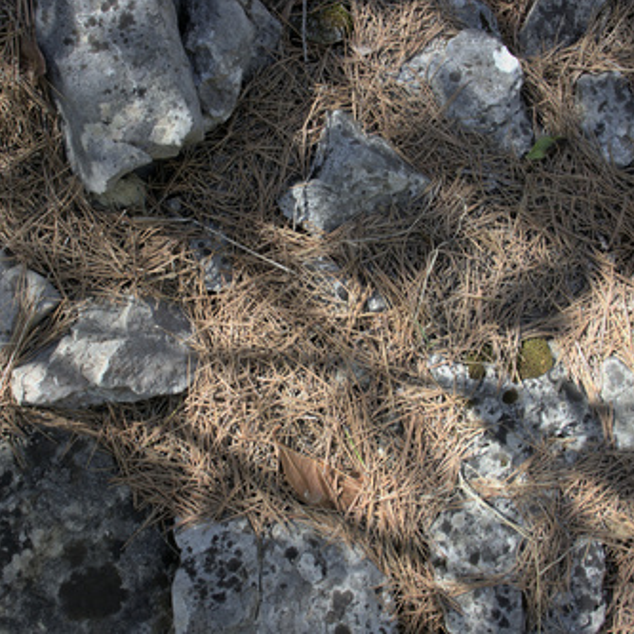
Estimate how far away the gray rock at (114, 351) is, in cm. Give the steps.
Edges: (10, 381), (196, 357)
Real size ≈ 17.4 cm
Size in pixels = sqrt((196 - 10)^2 + (381 - 357)^2) = 188 px
Focal length ≈ 720 px
Distance = focal length * real size / size in pixels = 720 * 17.4 / 188 = 66.6 cm
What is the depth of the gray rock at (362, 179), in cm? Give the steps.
Edges: (326, 118), (426, 189)
Real size ≈ 12.2 cm
Size in pixels = sqrt((426 - 326)^2 + (189 - 118)^2) = 123 px
Distance = focal length * real size / size in pixels = 720 * 12.2 / 123 = 71.4 cm
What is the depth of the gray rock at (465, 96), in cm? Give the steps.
Edges: (406, 63), (529, 149)
Real size ≈ 15.6 cm
Size in pixels = sqrt((529 - 406)^2 + (149 - 63)^2) = 150 px
Distance = focal length * real size / size in pixels = 720 * 15.6 / 150 = 74.9 cm
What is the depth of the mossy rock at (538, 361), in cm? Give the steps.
Edges: (536, 337), (535, 377)
Real size ≈ 3.9 cm
Size in pixels = sqrt((536 - 535)^2 + (377 - 337)^2) = 40 px
Distance = focal length * real size / size in pixels = 720 * 3.9 / 40 = 70.2 cm
